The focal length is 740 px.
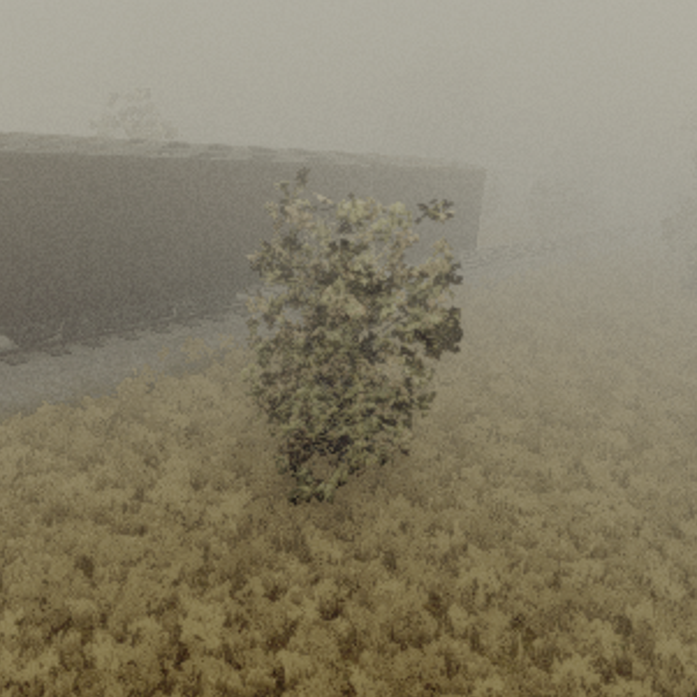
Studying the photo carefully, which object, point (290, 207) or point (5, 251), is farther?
point (5, 251)

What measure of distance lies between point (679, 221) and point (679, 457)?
3407 cm

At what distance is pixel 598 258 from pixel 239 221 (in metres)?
29.3

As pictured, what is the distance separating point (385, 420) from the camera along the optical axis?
12.6m

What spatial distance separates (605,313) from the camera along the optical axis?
30.5m

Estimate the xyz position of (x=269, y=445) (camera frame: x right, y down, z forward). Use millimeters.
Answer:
(-1559, 1798, 15563)

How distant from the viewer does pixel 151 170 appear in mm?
17652

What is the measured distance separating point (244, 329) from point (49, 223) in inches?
285

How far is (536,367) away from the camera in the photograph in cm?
2191

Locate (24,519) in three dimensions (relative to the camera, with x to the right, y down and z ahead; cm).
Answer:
(-505, 253, 1246)

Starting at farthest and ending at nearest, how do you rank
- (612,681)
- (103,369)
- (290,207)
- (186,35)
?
1. (186,35)
2. (103,369)
3. (290,207)
4. (612,681)

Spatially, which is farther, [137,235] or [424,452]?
[137,235]

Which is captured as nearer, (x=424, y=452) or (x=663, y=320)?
(x=424, y=452)

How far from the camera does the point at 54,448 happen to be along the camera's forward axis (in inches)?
575

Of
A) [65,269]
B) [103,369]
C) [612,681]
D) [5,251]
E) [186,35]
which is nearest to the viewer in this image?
[612,681]

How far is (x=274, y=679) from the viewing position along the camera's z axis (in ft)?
30.9

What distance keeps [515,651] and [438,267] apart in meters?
5.37

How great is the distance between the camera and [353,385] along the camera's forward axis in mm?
12547

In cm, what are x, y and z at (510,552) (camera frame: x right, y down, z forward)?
(274, 327, 1322)

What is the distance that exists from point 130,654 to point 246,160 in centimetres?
1374
